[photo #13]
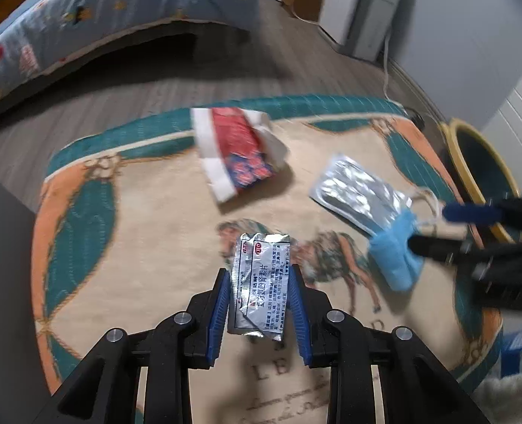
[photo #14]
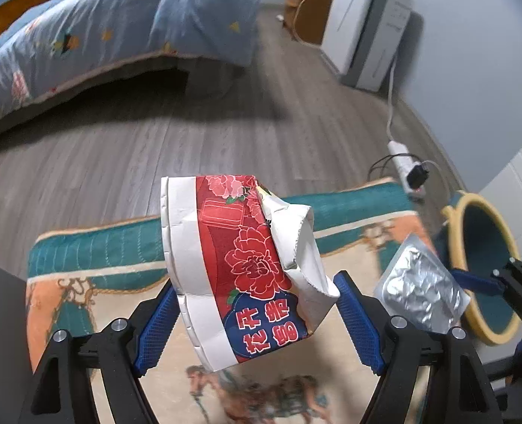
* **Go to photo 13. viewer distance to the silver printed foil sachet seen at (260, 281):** 4.6 in
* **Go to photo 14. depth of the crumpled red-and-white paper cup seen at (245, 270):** 4.1 in
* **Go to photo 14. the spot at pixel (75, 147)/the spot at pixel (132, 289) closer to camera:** The spot at pixel (132, 289)
